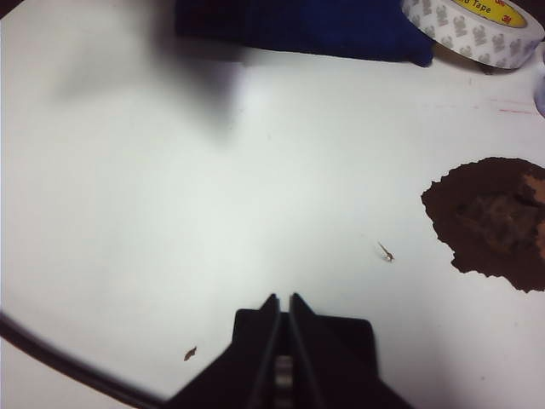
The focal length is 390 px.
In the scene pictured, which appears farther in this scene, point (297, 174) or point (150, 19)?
point (150, 19)

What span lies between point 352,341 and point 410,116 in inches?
6.76

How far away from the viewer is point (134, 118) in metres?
0.222

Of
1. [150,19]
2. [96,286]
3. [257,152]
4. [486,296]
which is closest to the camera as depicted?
[96,286]

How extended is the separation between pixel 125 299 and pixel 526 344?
0.572 feet

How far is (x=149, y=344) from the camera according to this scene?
14.8 centimetres

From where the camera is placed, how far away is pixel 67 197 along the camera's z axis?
182mm

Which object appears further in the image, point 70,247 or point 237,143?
point 237,143

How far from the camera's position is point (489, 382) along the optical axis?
0.160 metres

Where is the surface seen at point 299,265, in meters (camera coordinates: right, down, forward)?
(0.010, 0.029, 0.178)

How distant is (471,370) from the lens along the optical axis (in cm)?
16.2

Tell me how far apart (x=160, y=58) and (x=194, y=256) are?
155 millimetres

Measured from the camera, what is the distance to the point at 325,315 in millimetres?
166

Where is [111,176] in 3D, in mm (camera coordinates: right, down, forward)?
(-82, -13, 193)

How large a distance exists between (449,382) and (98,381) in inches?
5.29

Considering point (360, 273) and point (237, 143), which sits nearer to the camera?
point (360, 273)

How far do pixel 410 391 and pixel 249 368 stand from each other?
0.364 feet

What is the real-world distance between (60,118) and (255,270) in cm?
14.2

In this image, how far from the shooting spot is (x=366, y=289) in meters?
0.176

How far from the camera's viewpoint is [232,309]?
0.160 m

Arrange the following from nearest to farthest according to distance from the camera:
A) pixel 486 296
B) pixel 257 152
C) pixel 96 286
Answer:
pixel 96 286
pixel 486 296
pixel 257 152

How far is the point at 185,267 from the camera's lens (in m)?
0.168

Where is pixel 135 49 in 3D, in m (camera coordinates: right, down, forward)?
(-0.095, -0.104, 0.262)
